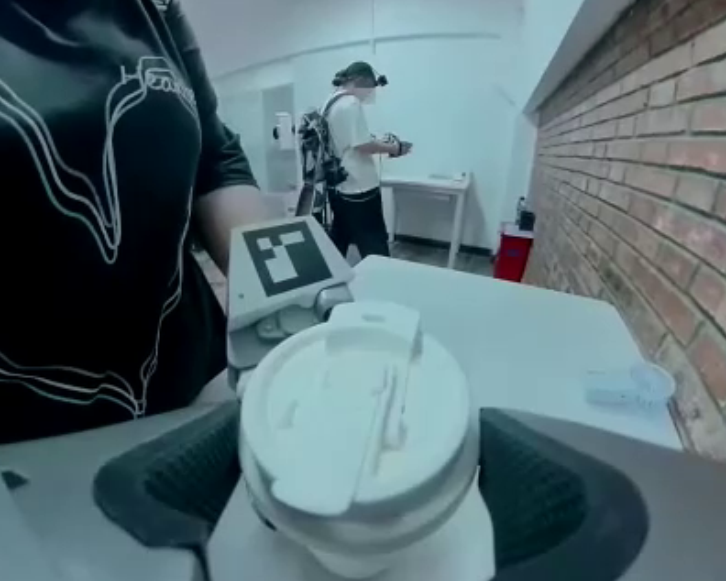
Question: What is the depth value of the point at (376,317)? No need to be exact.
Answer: The point at (376,317) sits about 11 centimetres away.

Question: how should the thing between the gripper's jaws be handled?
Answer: keep it upright and grip gently

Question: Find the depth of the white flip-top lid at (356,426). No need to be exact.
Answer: Around 7 centimetres.

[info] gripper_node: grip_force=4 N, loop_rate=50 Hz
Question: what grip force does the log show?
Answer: the log shows a grip force of 4 N.

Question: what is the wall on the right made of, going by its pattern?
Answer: brick

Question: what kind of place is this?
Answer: it's an indoor room with white tables, pale walls and a brick wall on the right.

